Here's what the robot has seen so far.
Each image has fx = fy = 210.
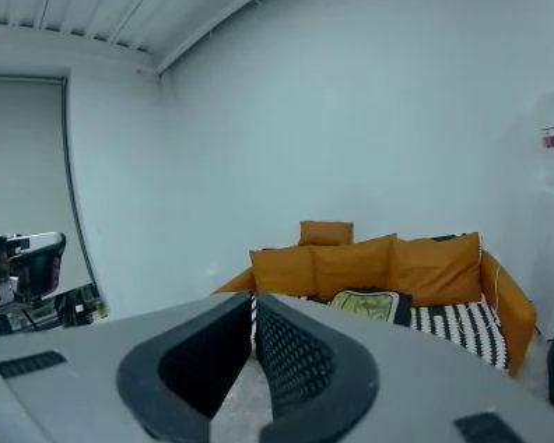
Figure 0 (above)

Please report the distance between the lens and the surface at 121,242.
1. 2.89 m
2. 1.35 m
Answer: 2.
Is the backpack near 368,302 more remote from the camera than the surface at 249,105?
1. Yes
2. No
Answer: 2.
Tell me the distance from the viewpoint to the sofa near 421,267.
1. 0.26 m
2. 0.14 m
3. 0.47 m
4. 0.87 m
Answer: 4.
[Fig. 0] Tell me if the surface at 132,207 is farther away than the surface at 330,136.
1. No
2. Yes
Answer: 2.
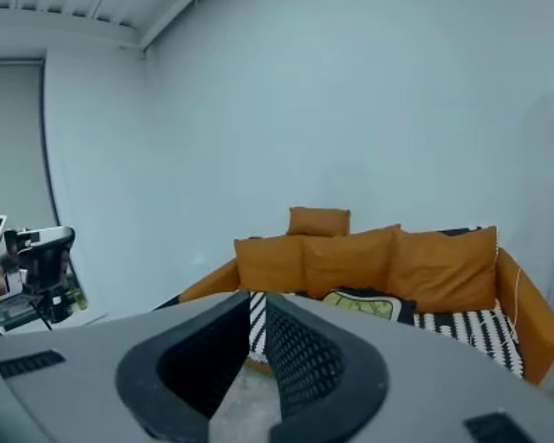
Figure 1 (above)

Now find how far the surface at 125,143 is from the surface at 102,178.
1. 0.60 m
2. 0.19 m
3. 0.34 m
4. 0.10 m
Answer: 3.
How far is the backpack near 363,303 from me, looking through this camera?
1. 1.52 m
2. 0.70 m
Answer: 2.
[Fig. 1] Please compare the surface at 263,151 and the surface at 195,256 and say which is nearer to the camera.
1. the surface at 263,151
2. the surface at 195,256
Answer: 1.
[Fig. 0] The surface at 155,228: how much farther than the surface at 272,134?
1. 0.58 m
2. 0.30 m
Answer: 2.
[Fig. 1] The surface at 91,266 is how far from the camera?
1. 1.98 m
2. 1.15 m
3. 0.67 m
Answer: 2.
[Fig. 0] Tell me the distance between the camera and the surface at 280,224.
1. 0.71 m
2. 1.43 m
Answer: 2.
